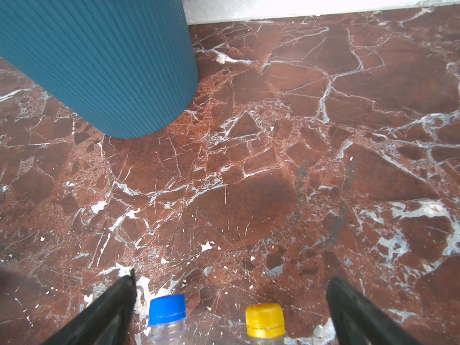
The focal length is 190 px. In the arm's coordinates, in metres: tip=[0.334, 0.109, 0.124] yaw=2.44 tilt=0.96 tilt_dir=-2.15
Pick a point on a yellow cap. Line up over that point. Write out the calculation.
Yellow cap: at (263, 315)
Spot straight below the gripper: (246, 283)
Error right in the picture: about 0.015 m
Error up in the picture: about -0.020 m
Picture right, in the arm's axes = (cos(yaw), sin(yaw)) = (cos(2.44), sin(2.44)) = (-0.764, 0.645)
Picture up, in the arm's axes = (-sin(yaw), cos(yaw)) = (-0.645, -0.764)
Move = error right * picture right + error up * picture up = 0.015 * (-0.764, 0.645) + (-0.020) * (-0.645, -0.764) = (0.001, 0.025) m
New position = tip + move = (0.334, 0.109) + (0.001, 0.025) = (0.335, 0.134) m
Distance to move = sqrt(0.001^2 + 0.025^2) = 0.025 m
Already lined up (within 0.02 m)? 0.025 >= 0.02, so no
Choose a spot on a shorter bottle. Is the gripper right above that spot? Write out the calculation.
Shorter bottle: at (168, 307)
Spot straight below the gripper: (246, 283)
Error right in the picture: about -0.062 m
Error up in the picture: about -0.015 m
Picture right, in the arm's axes = (cos(yaw), sin(yaw)) = (cos(2.44), sin(2.44)) = (-0.764, 0.645)
Picture up, in the arm's axes = (-sin(yaw), cos(yaw)) = (-0.645, -0.764)
Move = error right * picture right + error up * picture up = -0.062 * (-0.764, 0.645) + (-0.015) * (-0.645, -0.764) = (0.057, -0.029) m
New position = tip + move = (0.334, 0.109) + (0.057, -0.029) = (0.391, 0.080) m
Distance to move = sqrt(0.057^2 + (-0.029)^2) = 0.064 m
Lined up (within 0.02 m)? 0.064 >= 0.02, so no
